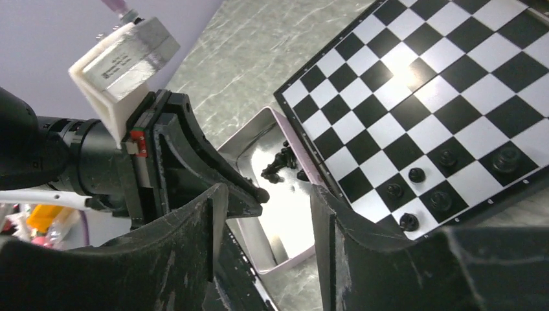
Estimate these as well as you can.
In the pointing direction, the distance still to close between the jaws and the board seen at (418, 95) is 16.6 cm.
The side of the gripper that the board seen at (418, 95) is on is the right.
